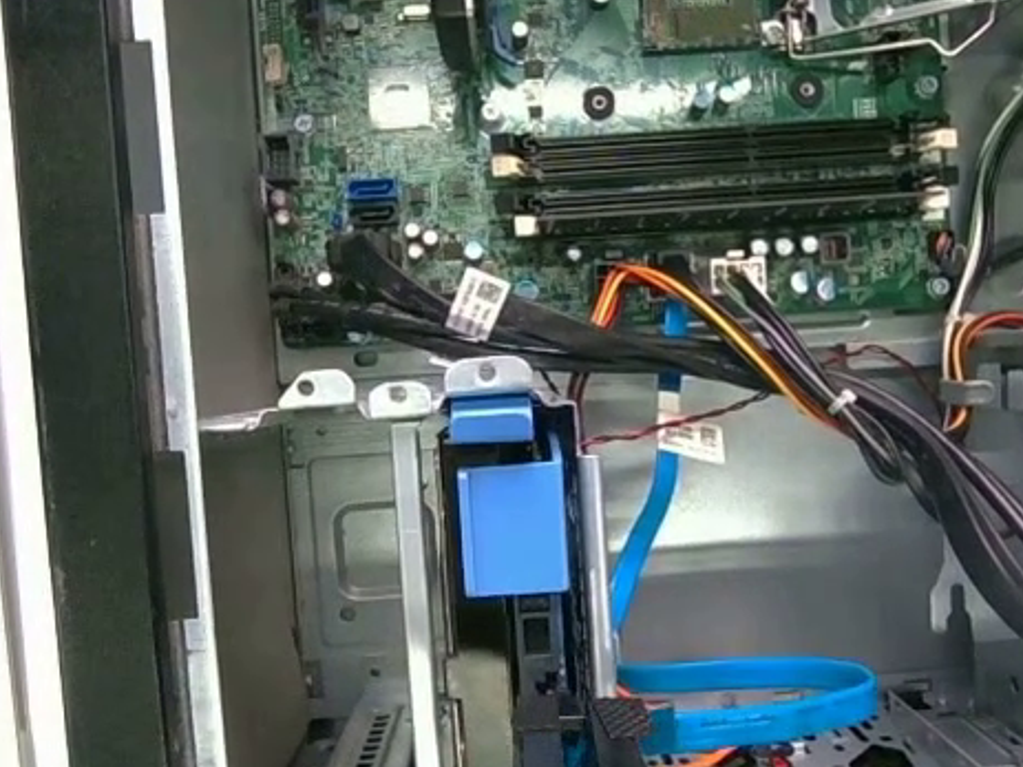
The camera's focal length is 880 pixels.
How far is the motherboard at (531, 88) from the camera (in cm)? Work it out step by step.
True size ≈ 24.3 cm
Edge pixels: (261, 88), (942, 88)
Size in pixels = 942 - 261 = 681 px
Depth = focal length * true size / size in pixels = 880 * 24.3 / 681 = 31.4 cm
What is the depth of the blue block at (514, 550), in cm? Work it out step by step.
True size ≈ 2.6 cm
Edge pixels: (510, 468), (517, 596)
Size in pixels = sqrt((517 - 510)^2 + (596 - 468)^2) = 128 px
Depth = focal length * true size / size in pixels = 880 * 2.6 / 128 = 17.9 cm
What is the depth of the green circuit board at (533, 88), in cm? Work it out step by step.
True size ≈ 24.3 cm
Edge pixels: (261, 88), (942, 88)
Size in pixels = 942 - 261 = 681 px
Depth = focal length * true size / size in pixels = 880 * 24.3 / 681 = 31.4 cm
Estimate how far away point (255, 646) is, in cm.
26.2
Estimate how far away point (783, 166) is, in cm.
30.7
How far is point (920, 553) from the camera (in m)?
0.336
